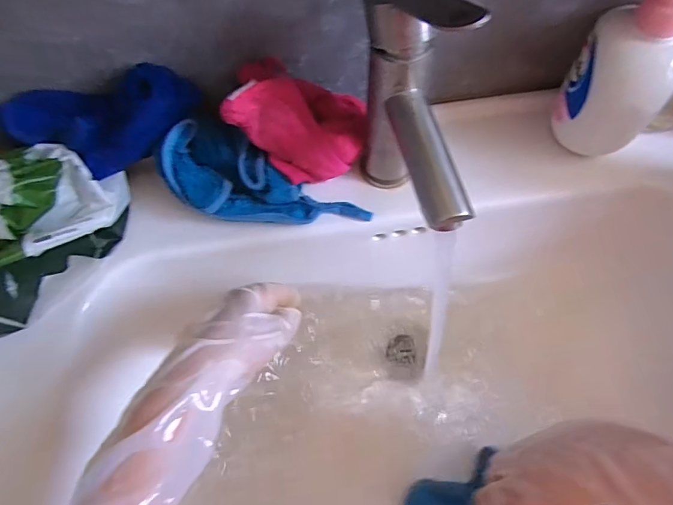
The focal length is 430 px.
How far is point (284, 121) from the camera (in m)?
0.323
